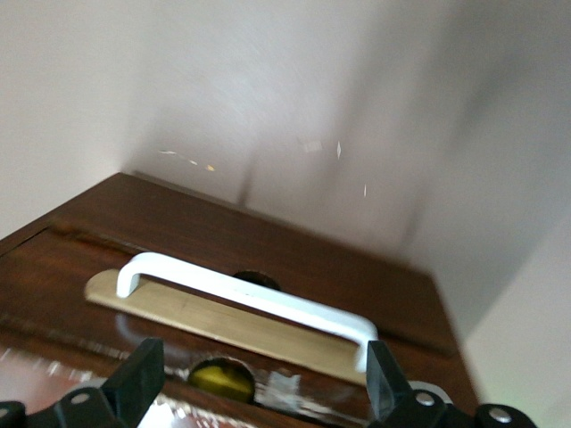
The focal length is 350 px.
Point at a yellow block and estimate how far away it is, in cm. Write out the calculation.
Pixel: (217, 379)
Edges: (197, 370), (253, 389)
Size in pixels = √((253 - 197)² + (389 - 370)²) = 59 px
Real size ≈ 3.2 cm
Distance from the camera = focal length · real size / size in pixels = 350 · 3.2 / 59 = 19.0 cm
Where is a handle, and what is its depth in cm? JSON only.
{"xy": [250, 294], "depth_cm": 19.8}
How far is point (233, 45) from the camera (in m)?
0.287
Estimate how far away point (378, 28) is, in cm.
26.9
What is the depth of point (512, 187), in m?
0.312
